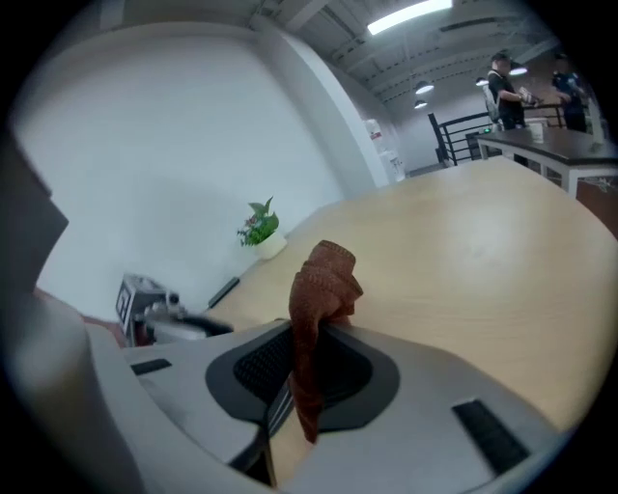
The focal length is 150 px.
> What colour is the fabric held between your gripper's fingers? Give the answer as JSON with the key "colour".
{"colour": "brown"}
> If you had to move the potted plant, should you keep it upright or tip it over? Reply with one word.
Upright
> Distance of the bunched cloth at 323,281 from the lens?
0.096 m.
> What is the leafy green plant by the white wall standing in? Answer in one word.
Pot
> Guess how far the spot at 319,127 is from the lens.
1.091 m.
